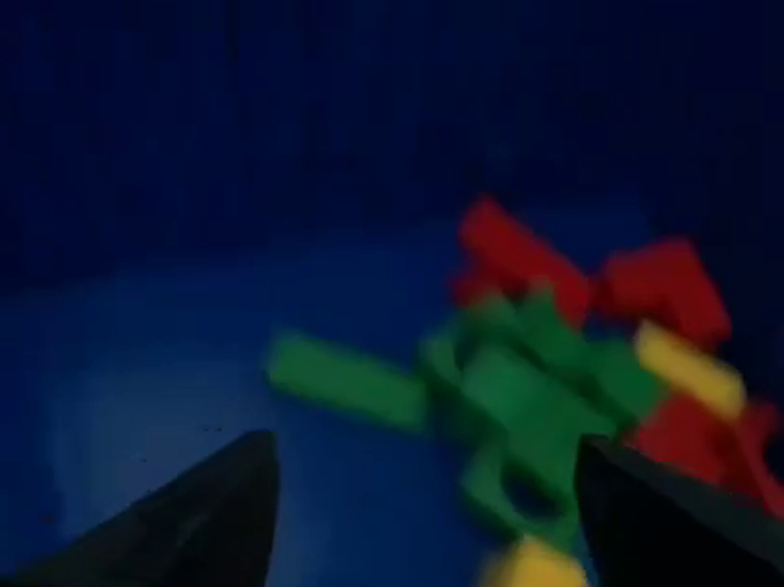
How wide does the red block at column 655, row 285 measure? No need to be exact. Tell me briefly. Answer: To grasp the red block at column 655, row 285, the gripper must open about 0.07 m.
